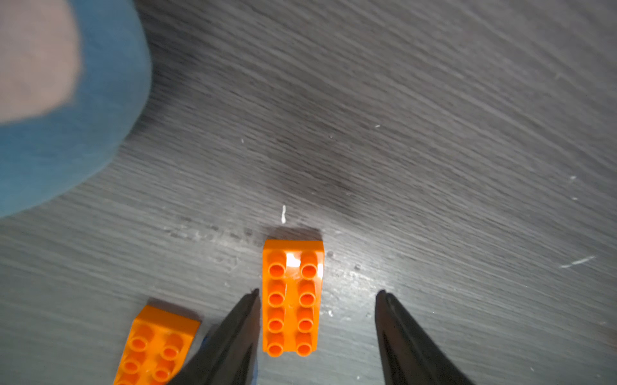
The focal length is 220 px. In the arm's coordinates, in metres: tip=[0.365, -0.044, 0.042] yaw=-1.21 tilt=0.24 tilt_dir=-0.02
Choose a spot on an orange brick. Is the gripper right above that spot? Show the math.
Orange brick: at (292, 274)
Spot straight below the gripper: (311, 283)
Error right in the picture ≈ -0.010 m
Error up in the picture ≈ 0.005 m
Picture right, in the arm's axes = (cos(yaw), sin(yaw)) = (cos(-1.21), sin(-1.21)) = (0.353, -0.936)
Picture up, in the arm's axes = (-sin(yaw), cos(yaw)) = (0.936, 0.353)
Move = error right × picture right + error up × picture up = -0.010 × (0.353, -0.936) + 0.005 × (0.936, 0.353) = (0.001, 0.011) m
Goal = tip + move = (0.365, -0.044) + (0.001, 0.011) = (0.366, -0.033) m
Distance to move = √(0.001² + 0.011²) = 0.011 m
Lined up (within 0.02 m)? 0.011 < 0.02, so yes
